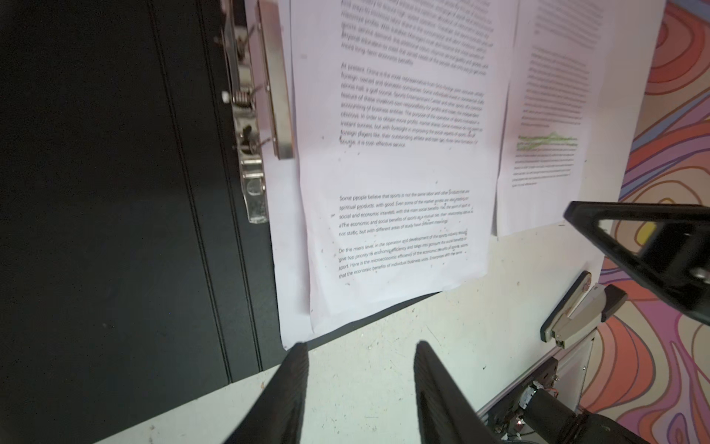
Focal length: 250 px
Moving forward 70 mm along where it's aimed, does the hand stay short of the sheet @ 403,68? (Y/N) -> Y.
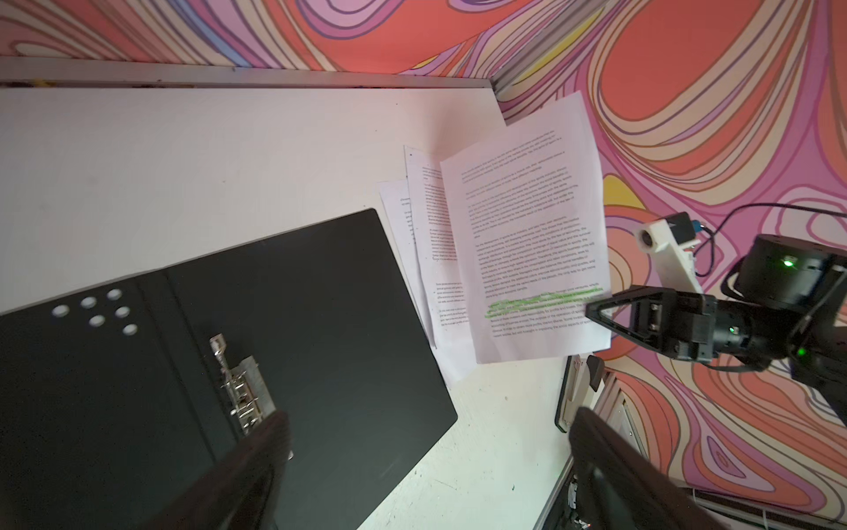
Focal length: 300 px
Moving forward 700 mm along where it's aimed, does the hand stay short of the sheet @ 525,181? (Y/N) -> N.
